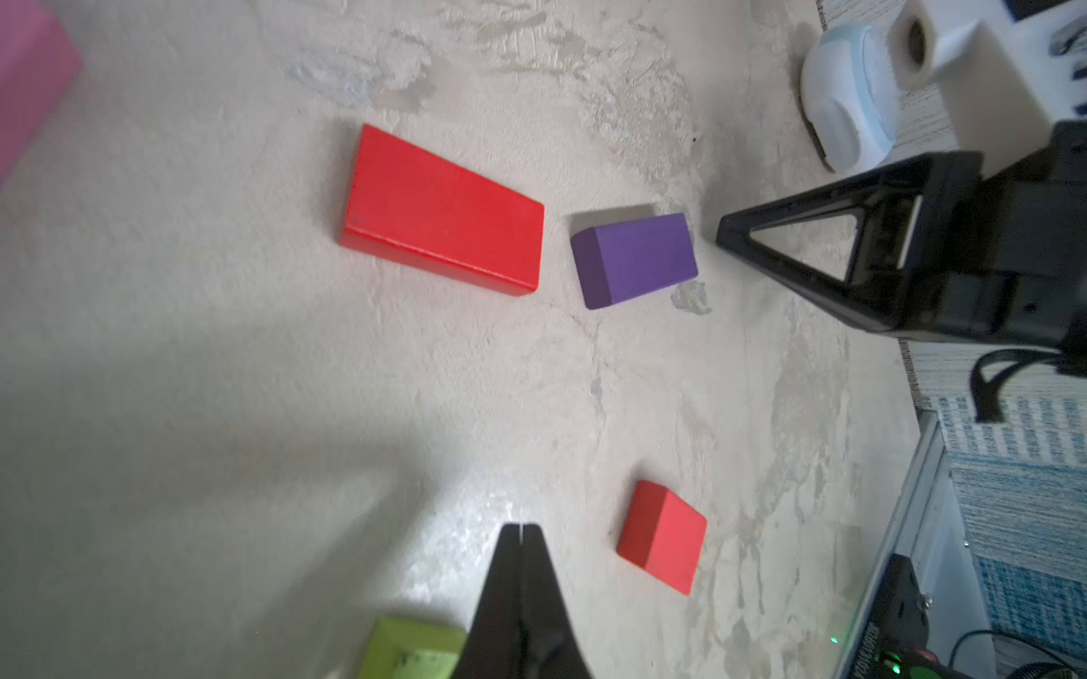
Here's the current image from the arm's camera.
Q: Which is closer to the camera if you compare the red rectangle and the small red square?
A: the red rectangle
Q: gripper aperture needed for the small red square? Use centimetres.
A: 3.5 centimetres
